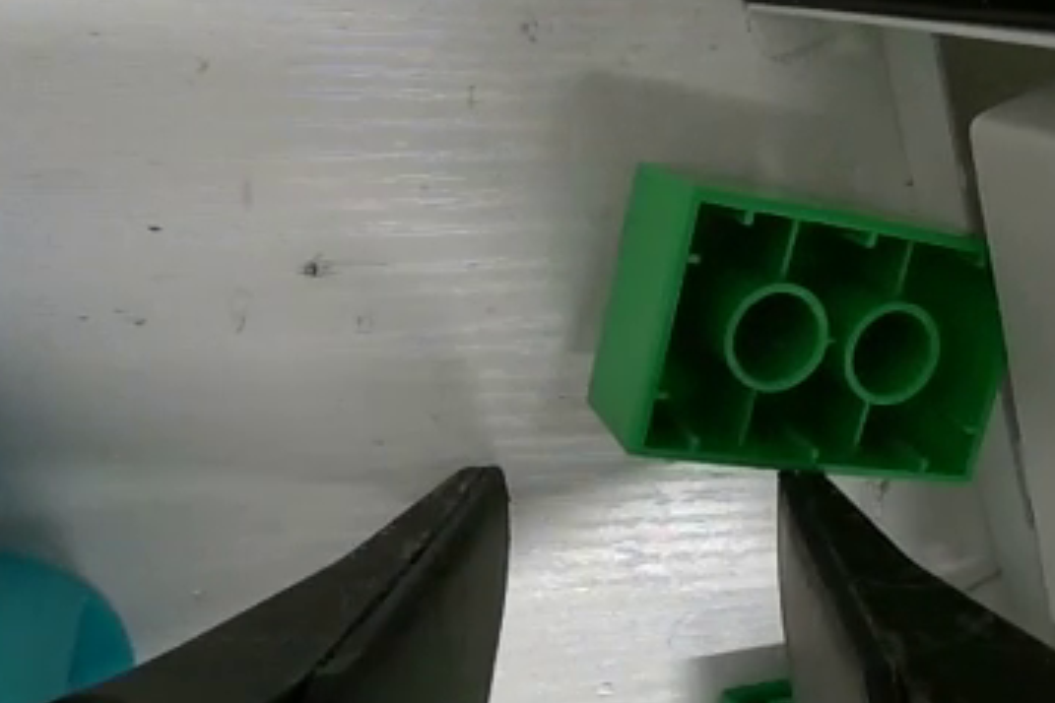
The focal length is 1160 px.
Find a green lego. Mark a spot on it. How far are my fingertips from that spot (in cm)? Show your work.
Where the fingertips would meet: pixel (633, 494), depth ≈ 14.9 cm
Green lego: pixel (778, 335), depth ≈ 14.1 cm
Ahead = object depth − fingertip depth = 14.1 − 14.9 = -0.8 cm
Right of the fingertips ≈ 1.8 cm
Down from the fingertips ≈ -2.0 cm
Straight-line distance = √(ahead² + right² + down²) = √((-0.8)² + 1.8² + (-2.0)²) = 2.8 cm
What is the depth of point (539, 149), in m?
0.141
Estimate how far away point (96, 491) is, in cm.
13.6
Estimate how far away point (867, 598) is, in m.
0.097
